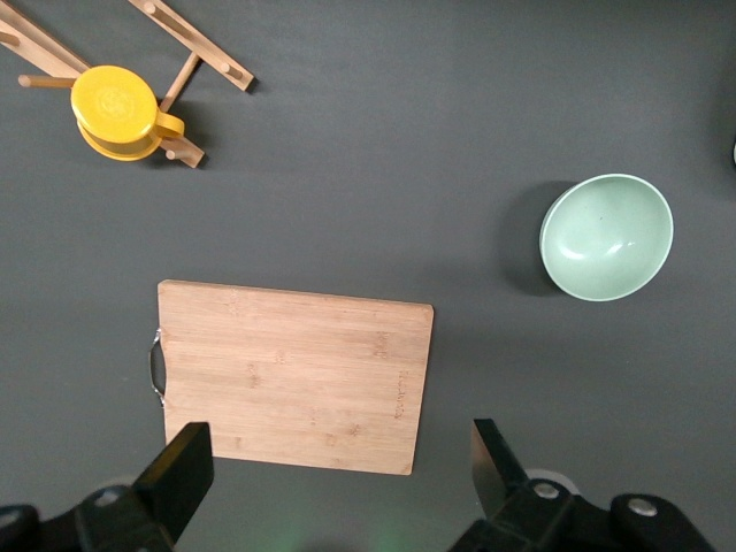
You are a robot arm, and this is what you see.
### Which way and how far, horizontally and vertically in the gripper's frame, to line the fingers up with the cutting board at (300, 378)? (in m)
left 0.078 metres, down 0.093 metres

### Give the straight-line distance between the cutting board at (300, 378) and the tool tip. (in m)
0.402 metres

